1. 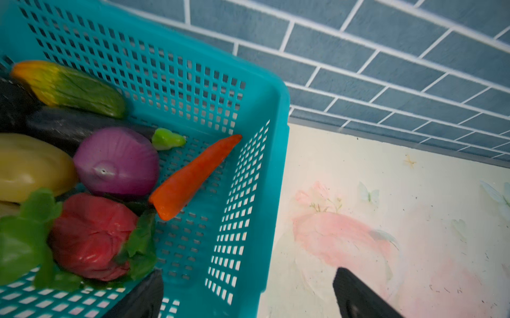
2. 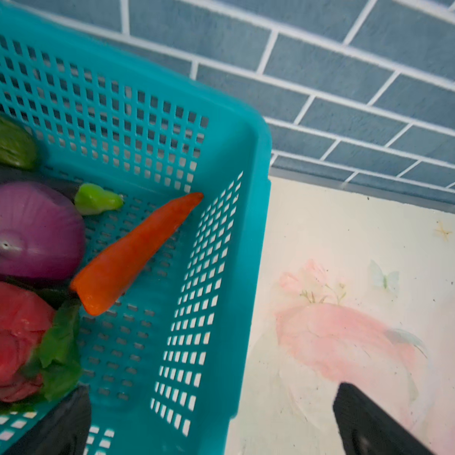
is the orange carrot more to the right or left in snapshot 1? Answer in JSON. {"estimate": "left"}
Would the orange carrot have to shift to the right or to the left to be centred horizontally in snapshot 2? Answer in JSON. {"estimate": "right"}
